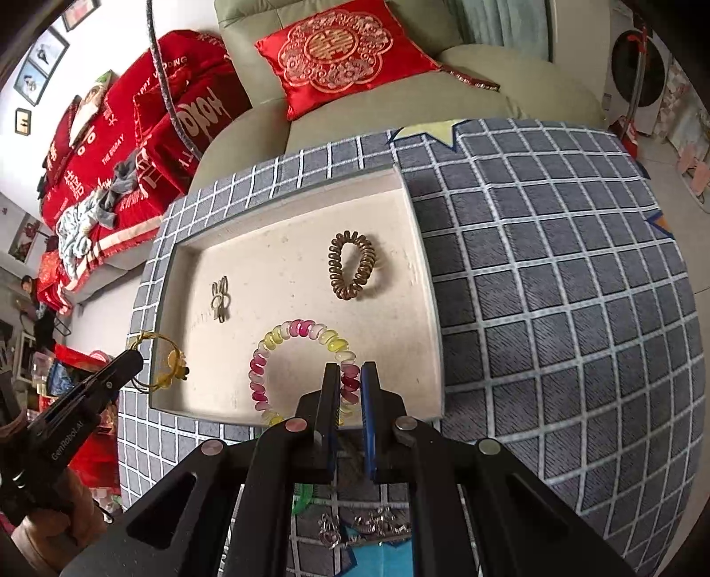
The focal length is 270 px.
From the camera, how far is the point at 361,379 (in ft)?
0.351

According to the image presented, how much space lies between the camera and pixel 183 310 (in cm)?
29.4

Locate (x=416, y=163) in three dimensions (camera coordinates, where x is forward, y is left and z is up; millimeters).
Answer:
(258, -74, 149)

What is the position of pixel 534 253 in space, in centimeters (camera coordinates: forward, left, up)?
(18.7, -15.6, 4.2)

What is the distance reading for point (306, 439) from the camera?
72 millimetres

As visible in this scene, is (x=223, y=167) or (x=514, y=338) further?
(x=223, y=167)

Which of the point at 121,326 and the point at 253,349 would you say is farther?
the point at 121,326

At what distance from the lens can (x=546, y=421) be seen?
0.144 metres

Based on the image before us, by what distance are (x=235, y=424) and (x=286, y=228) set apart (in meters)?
0.201

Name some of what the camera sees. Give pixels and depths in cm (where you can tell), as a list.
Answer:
- white grid (554, 288): 17.2 cm
- green bangle (302, 496)
- brown spiral-coil hair tie (351, 266)

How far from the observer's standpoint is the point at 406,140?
0.909 feet

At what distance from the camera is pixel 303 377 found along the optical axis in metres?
0.215

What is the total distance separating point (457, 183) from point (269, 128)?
1.803 feet

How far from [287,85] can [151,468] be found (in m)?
0.863

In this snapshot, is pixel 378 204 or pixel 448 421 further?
pixel 378 204

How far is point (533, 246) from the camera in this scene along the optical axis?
189 mm

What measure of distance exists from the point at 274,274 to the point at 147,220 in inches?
38.48

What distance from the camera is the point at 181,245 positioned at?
0.304 meters
